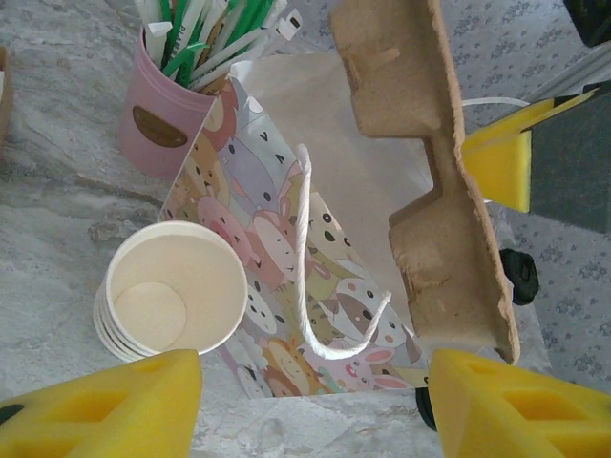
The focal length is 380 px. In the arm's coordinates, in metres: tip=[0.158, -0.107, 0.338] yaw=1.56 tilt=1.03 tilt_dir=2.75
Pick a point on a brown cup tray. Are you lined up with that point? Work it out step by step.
Brown cup tray: pixel (456, 200)
Where the gripper would land if lowered straight down: (127, 406)
Gap right in the picture ~ 0.070 m
Gap up in the picture ~ 0.073 m
Picture right, in the arm's axes = (cos(yaw), sin(yaw)) = (cos(1.56), sin(1.56)) = (0.011, 1.000)
Picture up, in the arm's axes = (-sin(yaw), cos(yaw)) = (-1.000, 0.011)
Move = gap right * picture right + gap up * picture up = 0.070 * (0.011, 1.000) + 0.073 * (-1.000, 0.011) = (-0.072, 0.071) m
New position = tip + move = (0.158, -0.107) + (-0.072, 0.071) = (0.086, -0.036) m
Length of the move = sqrt((-0.072)**2 + 0.071**2) = 0.101 m
Lined up (within 0.02 m)? 0.101 >= 0.02, so no
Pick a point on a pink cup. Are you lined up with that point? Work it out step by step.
Pink cup: pixel (162, 124)
Where the gripper would land if lowered straight down: (127, 406)
Gap right in the picture ~ -0.035 m, after correcting for the viewing angle (in raw pixels, the point is right of the landing spot)
Gap up in the picture ~ 0.245 m
Picture right, in the arm's axes = (cos(yaw), sin(yaw)) = (cos(1.56), sin(1.56)) = (0.011, 1.000)
Picture up, in the arm's axes = (-sin(yaw), cos(yaw)) = (-1.000, 0.011)
Move = gap right * picture right + gap up * picture up = -0.035 * (0.011, 1.000) + 0.245 * (-1.000, 0.011) = (-0.245, -0.032) m
New position = tip + move = (0.158, -0.107) + (-0.245, -0.032) = (-0.087, -0.139) m
Length of the move = sqrt((-0.245)**2 + (-0.032)**2) = 0.247 m
Lined up (within 0.02 m)? 0.247 >= 0.02, so no
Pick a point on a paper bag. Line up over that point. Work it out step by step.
Paper bag: pixel (277, 277)
Where the gripper would land if lowered straight down: (127, 406)
Gap right in the picture ~ 0.056 m
Gap up in the picture ~ 0.080 m
Picture right, in the arm's axes = (cos(yaw), sin(yaw)) = (cos(1.56), sin(1.56)) = (0.011, 1.000)
Picture up, in the arm's axes = (-sin(yaw), cos(yaw)) = (-1.000, 0.011)
Move = gap right * picture right + gap up * picture up = 0.056 * (0.011, 1.000) + 0.080 * (-1.000, 0.011) = (-0.079, 0.057) m
New position = tip + move = (0.158, -0.107) + (-0.079, 0.057) = (0.079, -0.050) m
Length of the move = sqrt((-0.079)**2 + 0.057**2) = 0.097 m
Lined up before the move (within 0.02 m)? 0.097 >= 0.02, so no
